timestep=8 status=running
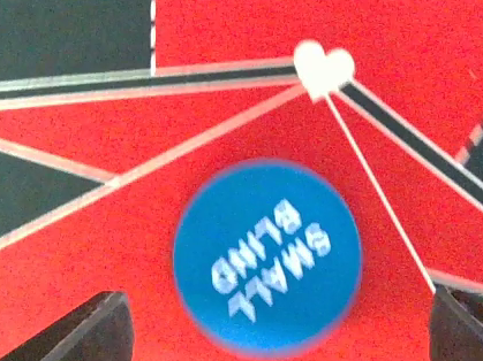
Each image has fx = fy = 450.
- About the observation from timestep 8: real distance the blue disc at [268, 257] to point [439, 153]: 5.5 cm
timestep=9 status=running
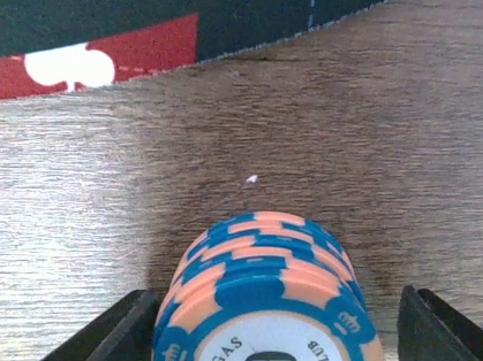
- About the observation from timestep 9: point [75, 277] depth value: 10.0 cm
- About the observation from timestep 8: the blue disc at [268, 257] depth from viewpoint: 11.4 cm
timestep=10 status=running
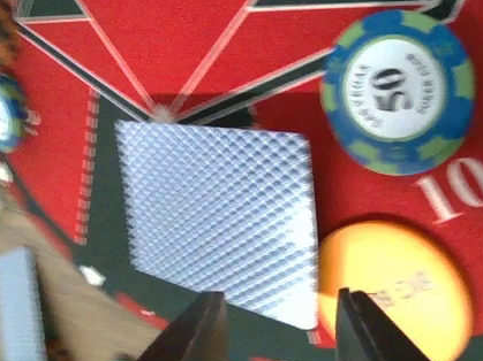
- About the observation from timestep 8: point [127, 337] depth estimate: 9.8 cm
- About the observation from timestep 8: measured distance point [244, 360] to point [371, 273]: 4.1 cm
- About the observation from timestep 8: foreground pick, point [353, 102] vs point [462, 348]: point [462, 348]
